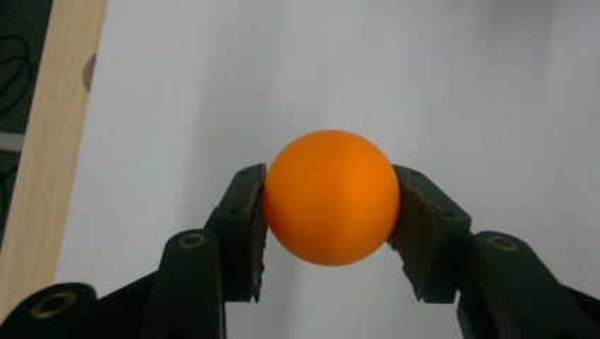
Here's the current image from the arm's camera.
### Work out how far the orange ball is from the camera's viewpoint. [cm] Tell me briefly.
The camera is separated from the orange ball by 7 centimetres.

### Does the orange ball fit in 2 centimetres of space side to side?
no

